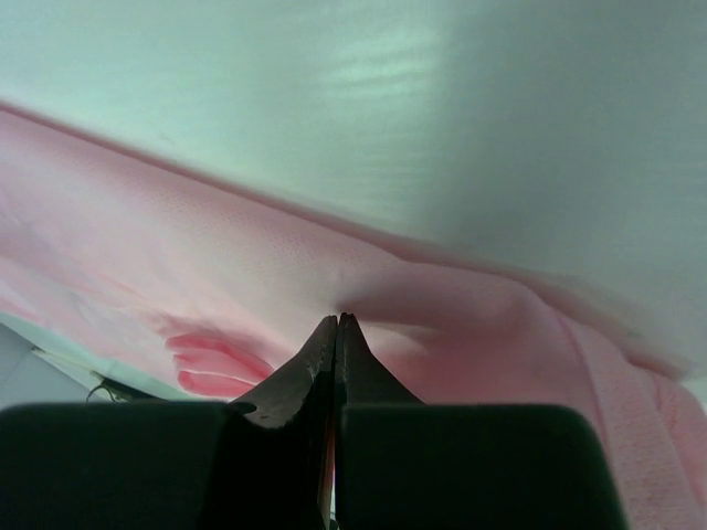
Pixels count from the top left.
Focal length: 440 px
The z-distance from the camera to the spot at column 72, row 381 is 31.3 in.
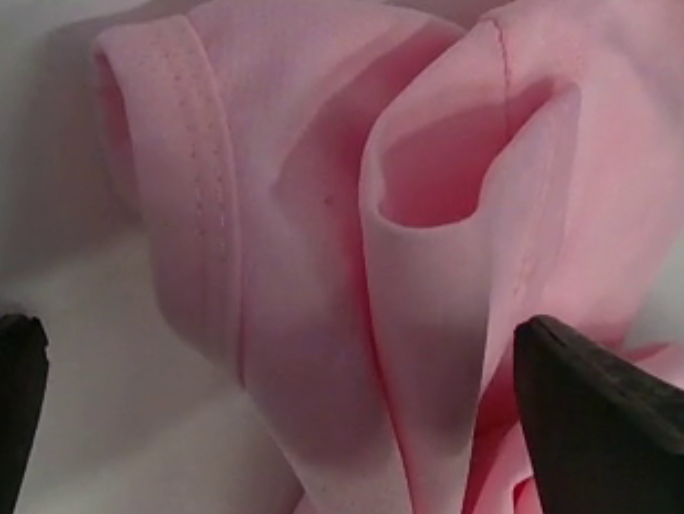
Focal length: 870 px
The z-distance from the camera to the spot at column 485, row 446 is 7.0 in.
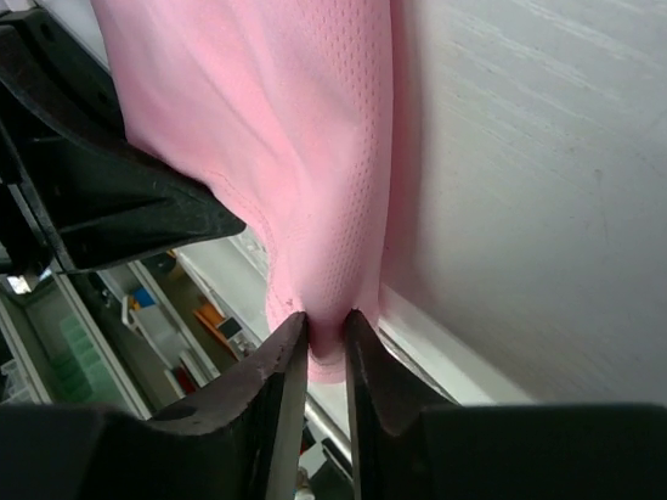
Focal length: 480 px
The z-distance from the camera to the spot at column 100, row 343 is 86.3 in.
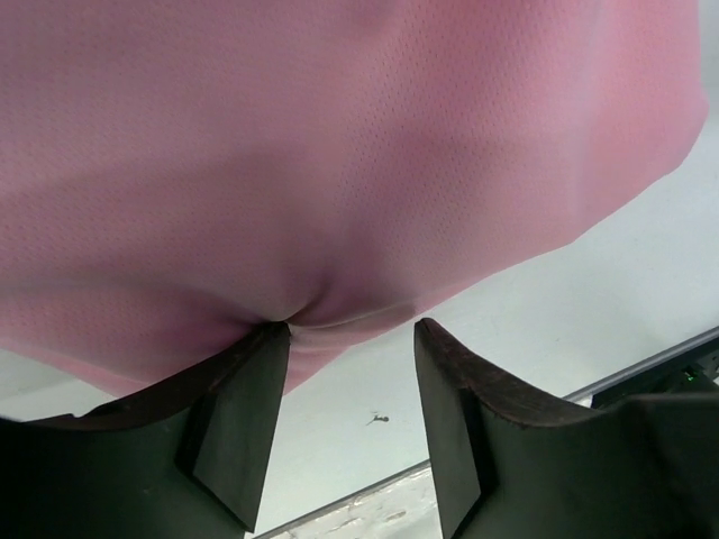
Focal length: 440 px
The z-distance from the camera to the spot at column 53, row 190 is 3.6 in.
